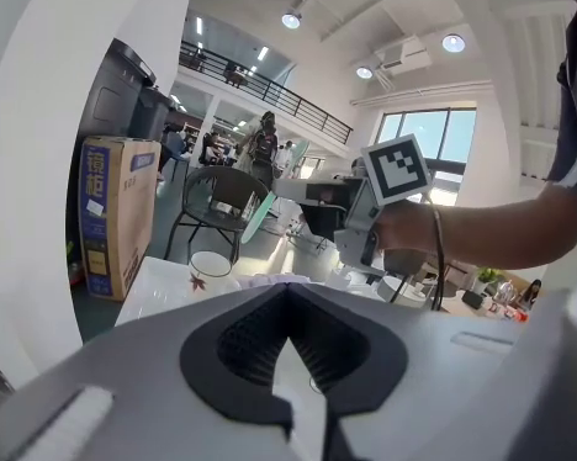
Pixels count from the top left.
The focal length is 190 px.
The distance from the camera to the surface at (285, 62) is 4.8 metres.
The distance from the camera to the surface at (403, 38) is 2.7 metres.
The distance from the camera to the surface at (289, 42) is 4.1 metres.
The distance from the camera to the surface at (260, 73) is 4.9 metres.
